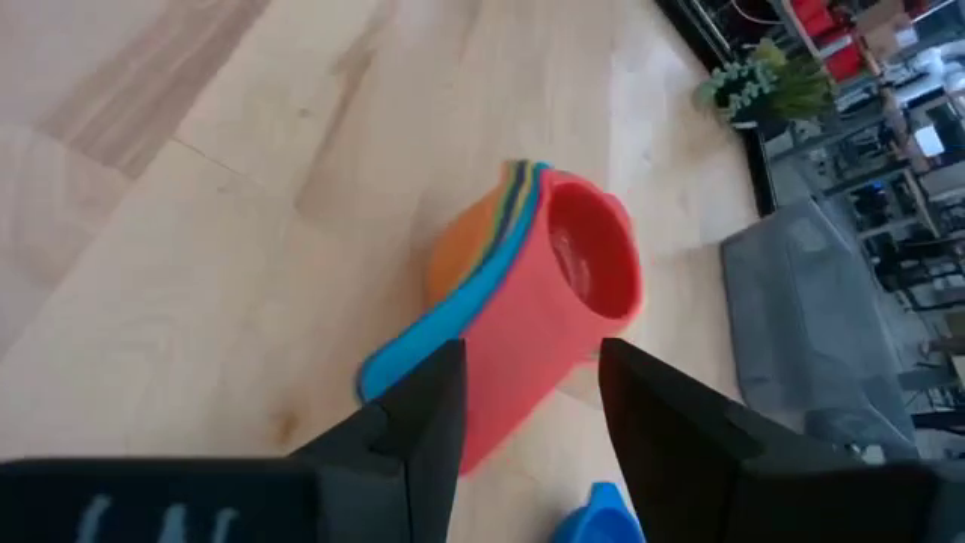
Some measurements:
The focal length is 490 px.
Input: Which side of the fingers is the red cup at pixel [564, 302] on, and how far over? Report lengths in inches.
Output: right: 0.6 inches
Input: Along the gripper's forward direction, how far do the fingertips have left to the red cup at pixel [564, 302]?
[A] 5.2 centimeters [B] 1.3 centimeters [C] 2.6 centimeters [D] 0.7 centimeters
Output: [A] 5.2 centimeters
